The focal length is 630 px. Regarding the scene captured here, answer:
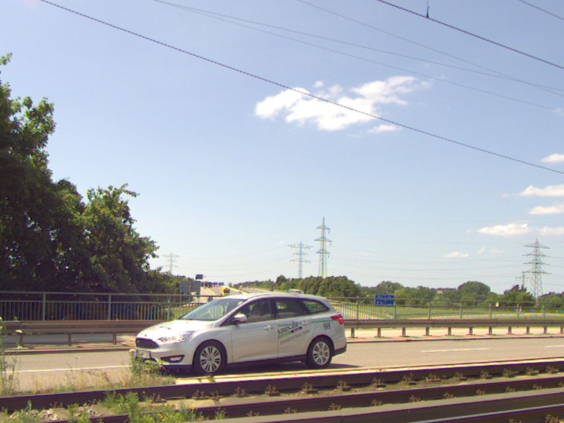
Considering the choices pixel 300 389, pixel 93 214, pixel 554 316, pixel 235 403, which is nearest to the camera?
pixel 235 403

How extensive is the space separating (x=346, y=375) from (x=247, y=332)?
222 cm

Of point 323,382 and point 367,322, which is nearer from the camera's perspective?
point 323,382

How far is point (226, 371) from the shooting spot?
32.7ft

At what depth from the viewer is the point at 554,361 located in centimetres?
1384

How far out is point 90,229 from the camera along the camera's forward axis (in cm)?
2413

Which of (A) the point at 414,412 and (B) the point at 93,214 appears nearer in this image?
(A) the point at 414,412

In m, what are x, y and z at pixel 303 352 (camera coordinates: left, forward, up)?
(-0.40, 12.42, -2.65)

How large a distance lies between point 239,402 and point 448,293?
26.5 meters

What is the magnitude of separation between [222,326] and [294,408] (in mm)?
4345

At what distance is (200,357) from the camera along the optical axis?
11.4 meters

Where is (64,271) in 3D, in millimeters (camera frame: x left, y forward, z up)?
(8531, 23781, -2214)

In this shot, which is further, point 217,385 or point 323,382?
point 323,382

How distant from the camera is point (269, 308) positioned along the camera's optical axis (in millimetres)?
12134

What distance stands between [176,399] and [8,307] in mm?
17475

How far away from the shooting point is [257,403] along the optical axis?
6988 mm

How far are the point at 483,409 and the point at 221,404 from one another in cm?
323

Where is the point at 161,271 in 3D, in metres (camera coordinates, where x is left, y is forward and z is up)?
(5.30, 27.32, -2.51)

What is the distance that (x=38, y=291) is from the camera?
23.4 metres

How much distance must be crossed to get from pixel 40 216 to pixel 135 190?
382cm

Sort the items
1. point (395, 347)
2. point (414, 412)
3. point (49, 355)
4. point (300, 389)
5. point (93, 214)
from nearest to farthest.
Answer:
point (414, 412), point (300, 389), point (49, 355), point (395, 347), point (93, 214)

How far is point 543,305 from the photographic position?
37374 millimetres

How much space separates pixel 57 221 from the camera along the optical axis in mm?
23568
